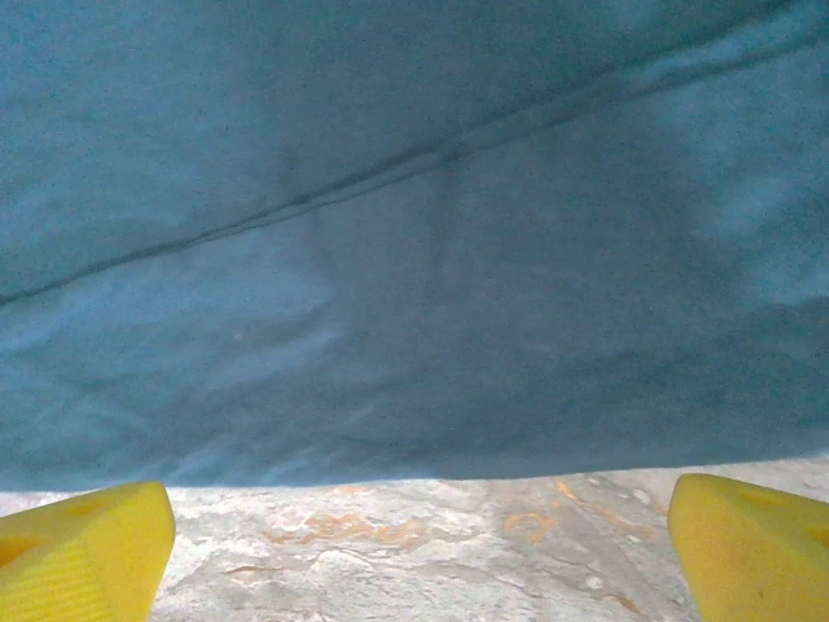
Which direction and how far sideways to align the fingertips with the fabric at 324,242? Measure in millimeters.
Left 33 mm
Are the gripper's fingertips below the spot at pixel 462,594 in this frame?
No
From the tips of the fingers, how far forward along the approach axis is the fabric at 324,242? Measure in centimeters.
Around 10.0 cm
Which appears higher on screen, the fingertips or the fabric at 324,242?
The fabric at 324,242
